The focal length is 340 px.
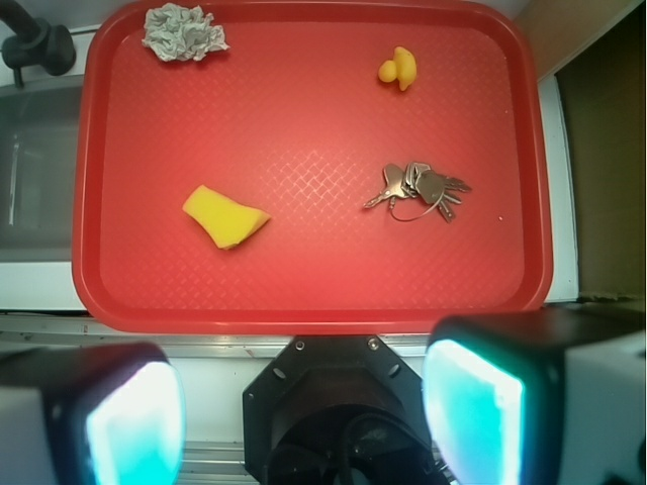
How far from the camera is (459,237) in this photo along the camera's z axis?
294 millimetres

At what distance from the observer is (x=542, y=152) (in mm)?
286

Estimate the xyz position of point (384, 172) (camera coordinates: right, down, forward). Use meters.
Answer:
(0.069, -0.067, 0.296)

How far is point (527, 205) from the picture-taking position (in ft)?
0.959

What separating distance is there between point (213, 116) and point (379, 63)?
16.1 centimetres

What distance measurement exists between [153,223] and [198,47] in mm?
164

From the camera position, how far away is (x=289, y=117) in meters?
0.300

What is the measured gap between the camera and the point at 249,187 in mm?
296

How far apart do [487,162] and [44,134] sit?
1.373 ft

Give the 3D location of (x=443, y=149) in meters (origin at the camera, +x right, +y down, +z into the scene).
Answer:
(0.124, -0.089, 0.299)

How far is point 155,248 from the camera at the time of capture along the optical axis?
0.292 meters

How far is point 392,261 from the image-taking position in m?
0.293

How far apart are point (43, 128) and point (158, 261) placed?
6.96 inches

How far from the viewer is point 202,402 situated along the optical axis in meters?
0.285

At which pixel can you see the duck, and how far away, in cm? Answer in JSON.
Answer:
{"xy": [398, 70], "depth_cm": 28.2}
